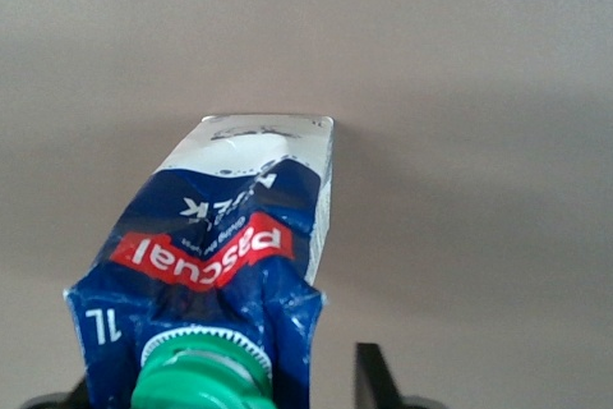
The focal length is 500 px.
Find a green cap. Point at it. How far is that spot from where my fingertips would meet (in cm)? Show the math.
Where the fingertips would meet: pixel (249, 364), depth ≈ 16.4 cm
Green cap: pixel (203, 405), depth ≈ 10.4 cm
Forward = object depth - fingertip depth = 10.4 - 16.4 = -6.0 cm
Right of the fingertips ≈ -0.6 cm
Down from the fingertips ≈ -1.3 cm
Distance = sqrt(forward^2 + right^2 + down^2) = sqrt((-6.0)^2 + (-0.6)^2 + (-1.3)^2) = 6.2 cm
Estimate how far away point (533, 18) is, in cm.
25.2
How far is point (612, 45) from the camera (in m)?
0.254
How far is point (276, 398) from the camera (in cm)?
11.3
